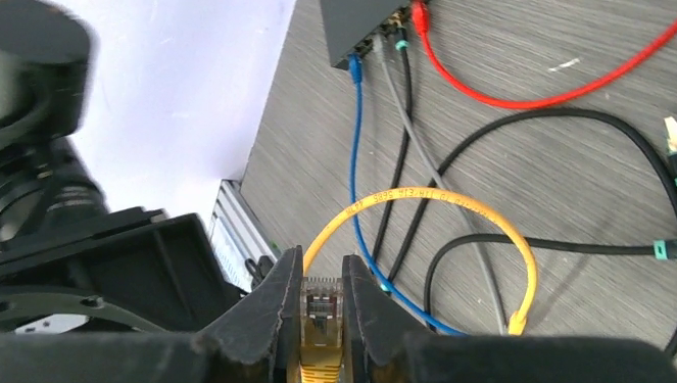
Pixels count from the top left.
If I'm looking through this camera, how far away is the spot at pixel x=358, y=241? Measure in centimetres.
48.8

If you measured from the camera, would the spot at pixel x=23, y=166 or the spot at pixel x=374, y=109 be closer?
spot at pixel x=23, y=166

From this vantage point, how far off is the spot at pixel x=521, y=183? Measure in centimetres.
36.1

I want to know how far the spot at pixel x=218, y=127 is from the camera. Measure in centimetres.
77.6

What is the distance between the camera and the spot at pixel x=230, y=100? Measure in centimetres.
76.2

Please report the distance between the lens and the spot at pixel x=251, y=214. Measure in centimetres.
74.3

